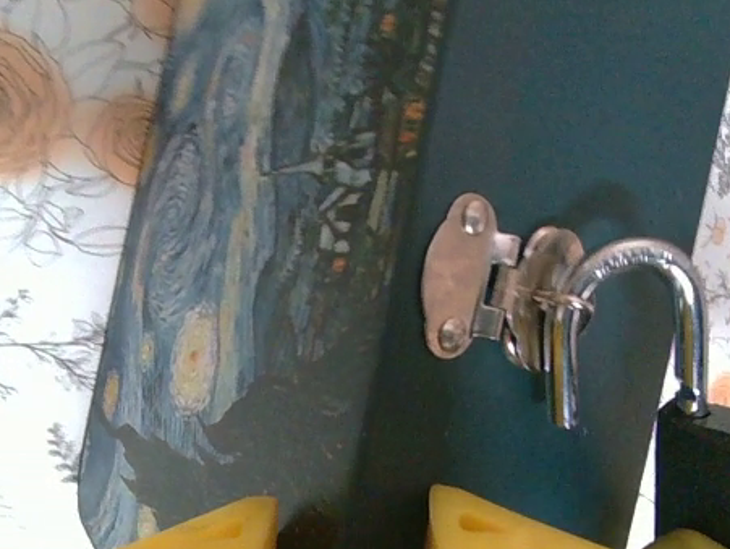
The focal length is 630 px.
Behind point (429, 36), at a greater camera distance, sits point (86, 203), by 10 cm.
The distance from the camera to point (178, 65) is 17 cm.
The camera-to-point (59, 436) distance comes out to 18 cm.
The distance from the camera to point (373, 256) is 8 cm.
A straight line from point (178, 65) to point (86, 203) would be 5 cm long.
